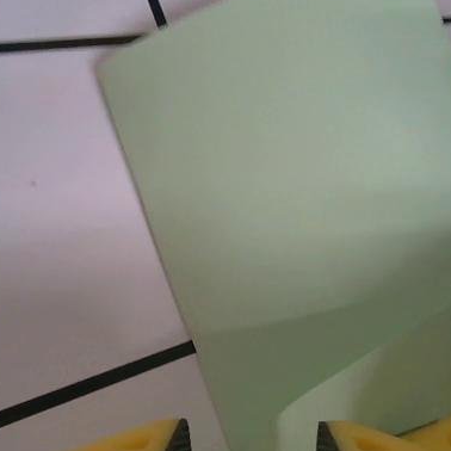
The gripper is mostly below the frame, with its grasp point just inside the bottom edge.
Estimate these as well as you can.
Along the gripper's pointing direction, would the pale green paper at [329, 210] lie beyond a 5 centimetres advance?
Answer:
Yes
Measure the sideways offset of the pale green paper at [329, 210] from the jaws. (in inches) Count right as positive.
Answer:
+1.1
